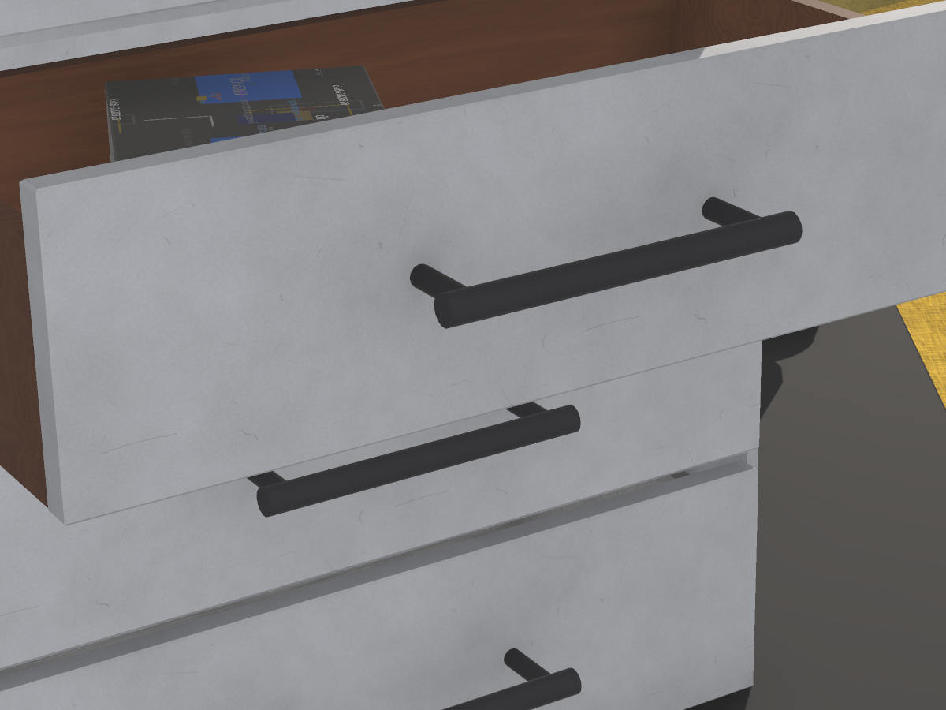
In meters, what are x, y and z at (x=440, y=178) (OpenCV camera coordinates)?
(-0.010, -0.054, 0.795)

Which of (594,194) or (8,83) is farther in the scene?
(8,83)

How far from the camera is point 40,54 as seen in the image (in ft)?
3.466

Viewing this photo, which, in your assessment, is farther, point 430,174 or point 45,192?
point 430,174

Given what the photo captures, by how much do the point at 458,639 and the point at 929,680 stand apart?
0.240m

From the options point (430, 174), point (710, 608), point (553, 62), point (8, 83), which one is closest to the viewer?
point (430, 174)

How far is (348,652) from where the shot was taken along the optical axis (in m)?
0.998

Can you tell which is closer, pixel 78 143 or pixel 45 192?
pixel 45 192

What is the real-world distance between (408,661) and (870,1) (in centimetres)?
413.8

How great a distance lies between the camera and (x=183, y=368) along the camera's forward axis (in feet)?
2.515

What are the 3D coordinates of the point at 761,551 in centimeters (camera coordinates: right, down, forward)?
(14.1, 9.6, 126.2)

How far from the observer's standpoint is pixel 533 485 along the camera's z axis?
40.22 inches

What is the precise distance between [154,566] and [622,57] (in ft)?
0.937

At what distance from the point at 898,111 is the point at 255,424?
0.848ft

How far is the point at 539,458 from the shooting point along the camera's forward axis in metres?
1.019

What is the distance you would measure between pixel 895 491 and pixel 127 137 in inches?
23.42

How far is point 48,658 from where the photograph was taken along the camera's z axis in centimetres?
114.0

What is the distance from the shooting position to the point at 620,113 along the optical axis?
82.4cm

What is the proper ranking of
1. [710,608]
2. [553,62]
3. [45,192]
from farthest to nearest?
[710,608] → [553,62] → [45,192]

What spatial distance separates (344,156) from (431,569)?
0.275 m

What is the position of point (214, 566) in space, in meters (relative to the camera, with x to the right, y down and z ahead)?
(-0.096, 0.078, 0.952)

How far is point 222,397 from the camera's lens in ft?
2.550

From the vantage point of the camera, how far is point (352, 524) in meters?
0.980
